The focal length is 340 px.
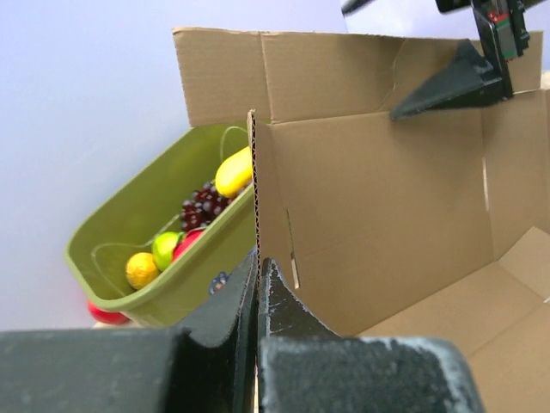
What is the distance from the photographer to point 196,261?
37.2 centimetres

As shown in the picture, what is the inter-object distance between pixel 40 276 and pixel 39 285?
0.57 inches

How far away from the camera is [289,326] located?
0.077 metres

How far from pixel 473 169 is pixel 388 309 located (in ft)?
0.538

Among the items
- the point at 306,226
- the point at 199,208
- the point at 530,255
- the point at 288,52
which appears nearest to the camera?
the point at 288,52

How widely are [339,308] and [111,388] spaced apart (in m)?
0.258

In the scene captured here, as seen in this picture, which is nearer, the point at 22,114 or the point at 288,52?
the point at 288,52

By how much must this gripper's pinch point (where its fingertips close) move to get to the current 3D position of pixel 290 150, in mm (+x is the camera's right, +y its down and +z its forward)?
(15, -66, 91)

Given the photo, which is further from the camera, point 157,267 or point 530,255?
point 157,267

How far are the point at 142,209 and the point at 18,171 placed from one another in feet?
0.595

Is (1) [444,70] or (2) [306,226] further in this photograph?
(1) [444,70]

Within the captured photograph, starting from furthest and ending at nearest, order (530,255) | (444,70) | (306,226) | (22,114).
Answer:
(22,114) → (530,255) → (444,70) → (306,226)

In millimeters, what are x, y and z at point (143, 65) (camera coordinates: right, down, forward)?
(-229, -240, 557)

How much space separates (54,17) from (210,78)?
1.398ft

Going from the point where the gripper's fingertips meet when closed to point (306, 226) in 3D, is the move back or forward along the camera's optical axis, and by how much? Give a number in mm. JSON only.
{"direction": "forward", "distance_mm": 103}

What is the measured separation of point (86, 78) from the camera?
1.667 ft

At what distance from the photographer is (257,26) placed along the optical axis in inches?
26.75

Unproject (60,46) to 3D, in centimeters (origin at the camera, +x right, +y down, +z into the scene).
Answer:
(-31.8, -23.4, 47.8)

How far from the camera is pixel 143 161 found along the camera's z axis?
1.955ft

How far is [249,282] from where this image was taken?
0.108 m

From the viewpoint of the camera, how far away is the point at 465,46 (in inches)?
11.23

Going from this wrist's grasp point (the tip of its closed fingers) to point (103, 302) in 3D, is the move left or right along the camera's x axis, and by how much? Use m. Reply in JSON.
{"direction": "left", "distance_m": 0.180}

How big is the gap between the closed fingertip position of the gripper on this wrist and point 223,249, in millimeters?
256

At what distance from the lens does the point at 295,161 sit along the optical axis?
24.2 cm

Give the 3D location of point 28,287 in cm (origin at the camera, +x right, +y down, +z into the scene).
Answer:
(-40.0, 12.5, 52.6)

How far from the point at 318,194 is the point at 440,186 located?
0.138 m

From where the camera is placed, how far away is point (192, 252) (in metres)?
0.360
